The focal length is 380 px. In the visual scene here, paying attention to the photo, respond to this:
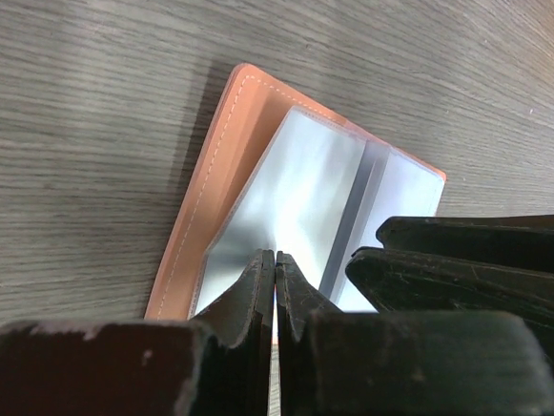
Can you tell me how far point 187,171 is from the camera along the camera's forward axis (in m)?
0.13

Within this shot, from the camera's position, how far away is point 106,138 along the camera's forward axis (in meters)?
0.11

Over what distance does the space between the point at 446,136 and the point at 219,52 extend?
149 mm

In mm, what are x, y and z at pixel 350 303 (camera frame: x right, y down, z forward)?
(36, 47, 181)

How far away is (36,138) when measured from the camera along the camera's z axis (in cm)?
10.1

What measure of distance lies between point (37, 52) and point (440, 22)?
0.18 m

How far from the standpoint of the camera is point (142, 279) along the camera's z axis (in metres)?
0.13

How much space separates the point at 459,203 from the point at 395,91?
104mm

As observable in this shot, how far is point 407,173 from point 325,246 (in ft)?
0.20

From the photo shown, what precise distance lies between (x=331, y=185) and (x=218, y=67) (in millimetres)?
66

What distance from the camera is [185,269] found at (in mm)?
136

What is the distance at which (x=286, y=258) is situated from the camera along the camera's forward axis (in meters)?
0.13

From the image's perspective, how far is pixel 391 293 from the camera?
4.89 inches

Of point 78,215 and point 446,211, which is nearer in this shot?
point 78,215

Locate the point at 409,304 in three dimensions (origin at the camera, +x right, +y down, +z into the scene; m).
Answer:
(0.044, 0.032, 0.122)

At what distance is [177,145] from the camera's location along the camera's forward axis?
12.4 centimetres

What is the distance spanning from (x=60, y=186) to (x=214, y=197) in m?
0.05

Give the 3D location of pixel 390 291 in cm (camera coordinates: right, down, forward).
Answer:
(3.8, 2.8, 12.4)

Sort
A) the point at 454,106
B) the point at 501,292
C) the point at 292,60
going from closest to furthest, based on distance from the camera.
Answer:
the point at 501,292 → the point at 292,60 → the point at 454,106

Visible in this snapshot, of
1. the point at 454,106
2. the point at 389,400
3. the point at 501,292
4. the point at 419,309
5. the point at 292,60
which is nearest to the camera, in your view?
the point at 389,400

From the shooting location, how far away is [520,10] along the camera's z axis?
22.7cm

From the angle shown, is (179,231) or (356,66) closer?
(179,231)

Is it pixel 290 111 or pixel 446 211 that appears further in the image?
pixel 446 211
